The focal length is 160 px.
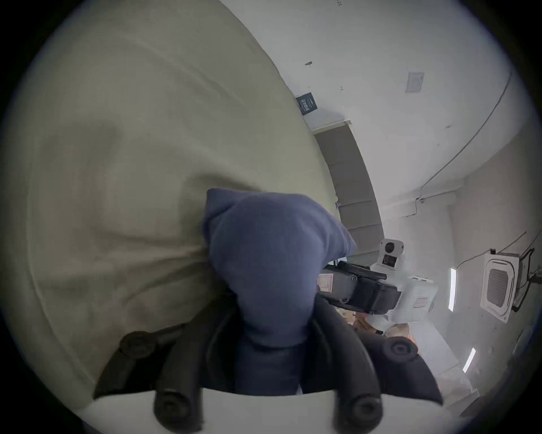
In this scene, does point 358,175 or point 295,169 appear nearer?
point 295,169

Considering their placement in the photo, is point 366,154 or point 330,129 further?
point 366,154

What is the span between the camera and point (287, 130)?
1.113 feet

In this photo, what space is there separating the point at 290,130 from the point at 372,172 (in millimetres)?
2361

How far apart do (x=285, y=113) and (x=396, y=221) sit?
5.643 meters

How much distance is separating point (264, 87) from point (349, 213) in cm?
88.5

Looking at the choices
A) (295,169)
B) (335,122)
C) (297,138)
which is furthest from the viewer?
(335,122)

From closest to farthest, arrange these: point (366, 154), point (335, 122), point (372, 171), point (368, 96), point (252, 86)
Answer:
point (252, 86) → point (368, 96) → point (335, 122) → point (366, 154) → point (372, 171)

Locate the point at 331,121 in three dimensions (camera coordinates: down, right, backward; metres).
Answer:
(-0.791, 0.492, -1.104)

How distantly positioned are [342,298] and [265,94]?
14.16 inches

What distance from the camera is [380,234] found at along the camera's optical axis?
849mm

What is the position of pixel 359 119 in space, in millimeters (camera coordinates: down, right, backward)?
(-836, 749, -1066)

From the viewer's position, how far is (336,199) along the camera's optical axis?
0.944 meters

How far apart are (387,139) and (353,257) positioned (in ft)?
4.607

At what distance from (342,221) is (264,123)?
886 millimetres

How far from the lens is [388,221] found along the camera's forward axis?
4381 millimetres

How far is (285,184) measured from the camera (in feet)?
0.763

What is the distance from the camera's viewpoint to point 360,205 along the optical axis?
3.034 ft

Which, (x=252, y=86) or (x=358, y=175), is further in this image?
(x=358, y=175)

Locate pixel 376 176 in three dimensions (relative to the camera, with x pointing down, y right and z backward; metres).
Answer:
(-0.697, 1.785, -2.292)

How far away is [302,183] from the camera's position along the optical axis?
1.115 feet

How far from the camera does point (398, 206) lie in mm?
4121

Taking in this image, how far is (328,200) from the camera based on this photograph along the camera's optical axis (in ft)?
2.267
